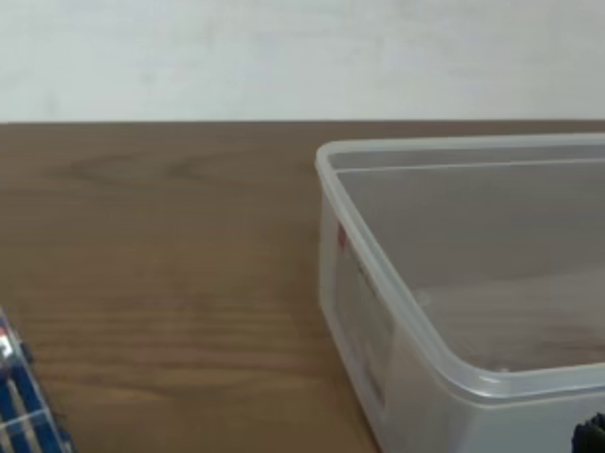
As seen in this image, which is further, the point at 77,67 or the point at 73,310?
the point at 77,67

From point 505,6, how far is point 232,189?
318mm

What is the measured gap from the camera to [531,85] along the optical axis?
656 mm

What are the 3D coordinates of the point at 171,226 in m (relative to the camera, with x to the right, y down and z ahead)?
(-0.093, 0.000, 0.448)

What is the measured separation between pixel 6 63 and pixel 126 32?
0.106 m

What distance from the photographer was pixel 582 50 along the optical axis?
0.647 m

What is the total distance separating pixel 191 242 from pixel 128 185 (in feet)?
0.304

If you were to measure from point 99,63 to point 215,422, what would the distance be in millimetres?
363

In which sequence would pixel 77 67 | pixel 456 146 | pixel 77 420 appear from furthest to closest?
pixel 77 67 > pixel 456 146 > pixel 77 420

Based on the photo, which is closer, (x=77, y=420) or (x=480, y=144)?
(x=77, y=420)

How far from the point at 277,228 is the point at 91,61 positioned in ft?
0.776

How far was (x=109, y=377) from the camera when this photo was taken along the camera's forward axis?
32.2 centimetres

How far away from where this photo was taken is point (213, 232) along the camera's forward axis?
17.56 inches

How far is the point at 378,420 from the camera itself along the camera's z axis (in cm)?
29.7

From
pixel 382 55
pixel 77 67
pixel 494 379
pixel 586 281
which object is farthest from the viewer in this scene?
pixel 382 55

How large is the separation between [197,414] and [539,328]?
0.696 ft

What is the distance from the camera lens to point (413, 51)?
0.607 meters

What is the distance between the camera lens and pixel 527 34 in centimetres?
62.4

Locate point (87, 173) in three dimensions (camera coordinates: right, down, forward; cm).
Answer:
(-17.2, -4.2, 49.9)

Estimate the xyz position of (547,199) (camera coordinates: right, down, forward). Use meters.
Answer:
(0.149, -0.017, 0.399)

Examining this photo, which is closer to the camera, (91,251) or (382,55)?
(91,251)

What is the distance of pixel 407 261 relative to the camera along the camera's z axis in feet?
1.269

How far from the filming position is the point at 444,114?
652 mm
